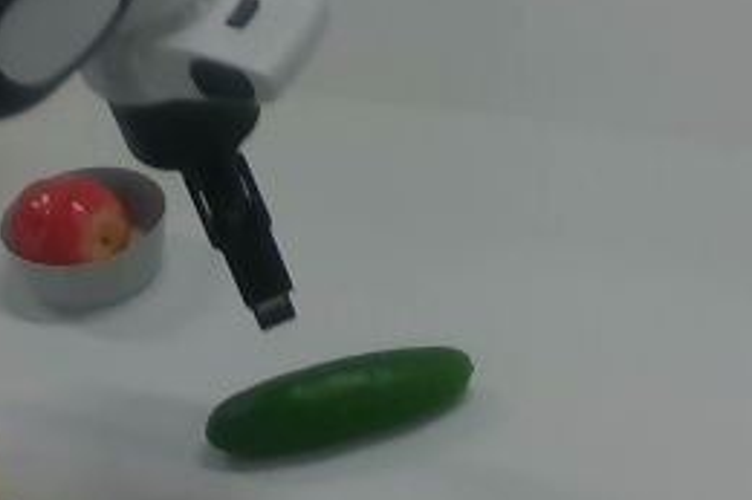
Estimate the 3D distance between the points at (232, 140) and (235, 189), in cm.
2.9
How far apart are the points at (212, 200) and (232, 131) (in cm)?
3.9
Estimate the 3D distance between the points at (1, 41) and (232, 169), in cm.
19.5
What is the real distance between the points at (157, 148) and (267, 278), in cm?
9.0
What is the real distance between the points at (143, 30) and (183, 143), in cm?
7.9
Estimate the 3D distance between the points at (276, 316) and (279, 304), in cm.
1.0
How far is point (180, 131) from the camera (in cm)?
87.3
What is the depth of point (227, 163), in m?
0.892
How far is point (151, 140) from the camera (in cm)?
88.1
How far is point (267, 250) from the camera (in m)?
0.889
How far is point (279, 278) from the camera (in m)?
0.900
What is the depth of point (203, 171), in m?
0.891
